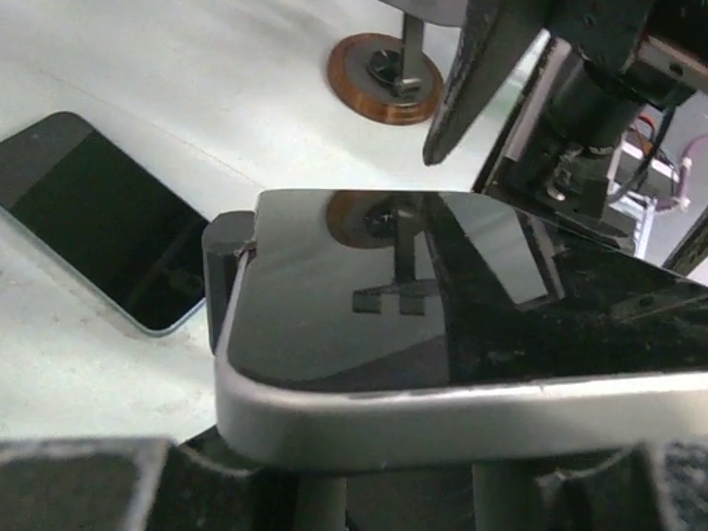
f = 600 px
How far away does the point at (178, 163) sit from the point where this was shot? Tell me briefly.
38.9 cm, roughly.
which of the point at (417, 396) and the point at (694, 22) does the camera see from farther away
Answer in a sentence.
The point at (694, 22) is deeper.
please estimate depth for the point at (206, 216)
Tell me briefly.
Looks like 37.5 cm.
Give the depth of the point at (600, 47) relative to the camera. Answer in a sentence.
That's 21.8 cm.
